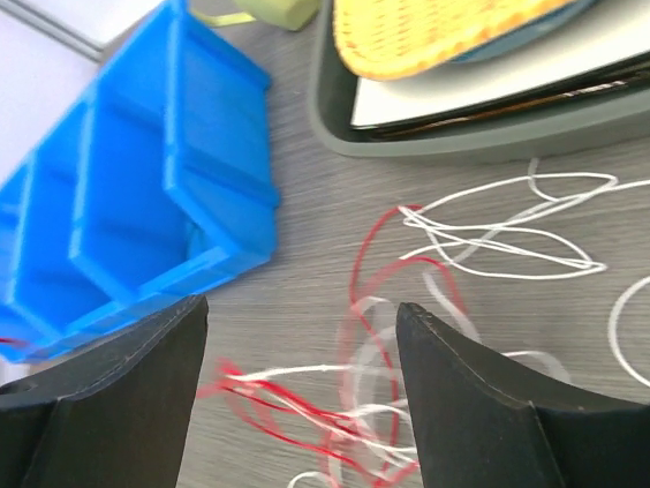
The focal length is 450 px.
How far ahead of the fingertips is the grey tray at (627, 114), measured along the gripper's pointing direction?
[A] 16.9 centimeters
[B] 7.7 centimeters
[B]
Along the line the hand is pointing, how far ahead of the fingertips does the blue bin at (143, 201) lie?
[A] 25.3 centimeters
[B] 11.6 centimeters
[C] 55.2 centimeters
[A]
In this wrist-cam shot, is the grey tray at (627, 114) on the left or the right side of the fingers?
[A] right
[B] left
[A]
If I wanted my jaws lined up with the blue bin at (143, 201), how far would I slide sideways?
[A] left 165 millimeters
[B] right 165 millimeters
[A]
